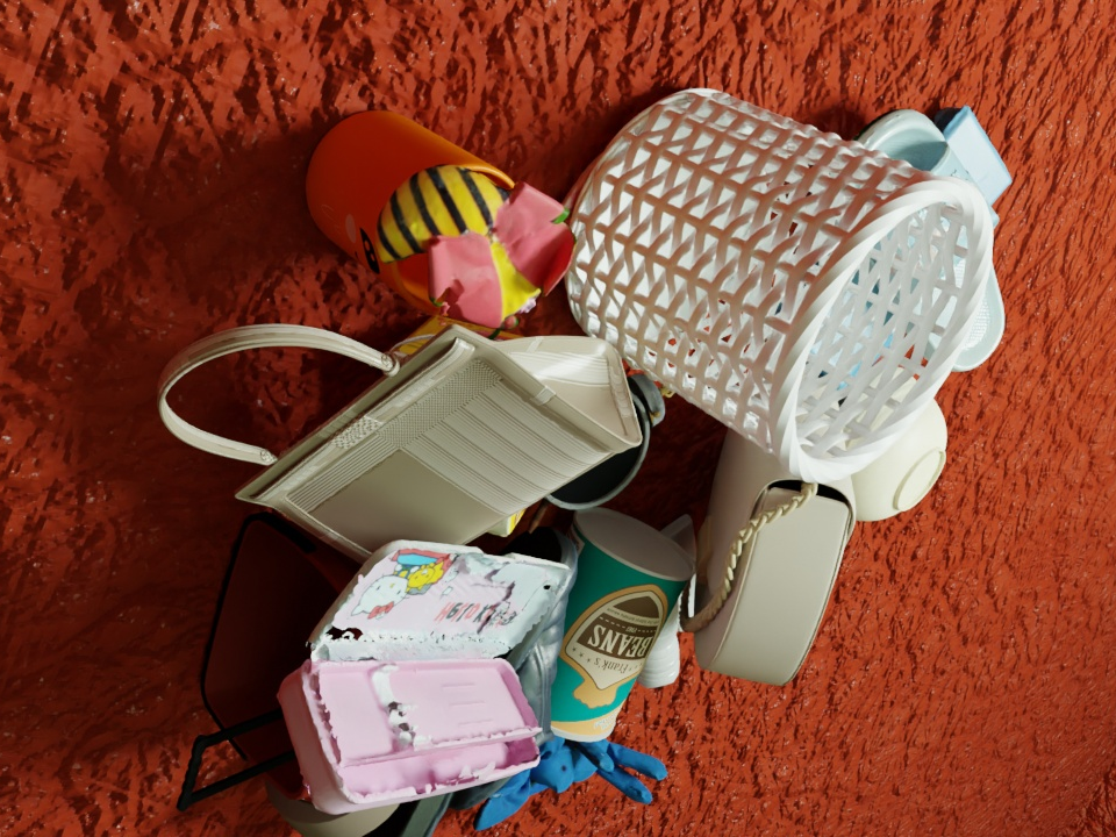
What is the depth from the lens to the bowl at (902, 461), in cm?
96.8
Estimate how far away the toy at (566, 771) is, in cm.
91.3
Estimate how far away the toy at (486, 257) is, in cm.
49.6
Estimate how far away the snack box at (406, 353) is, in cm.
63.5
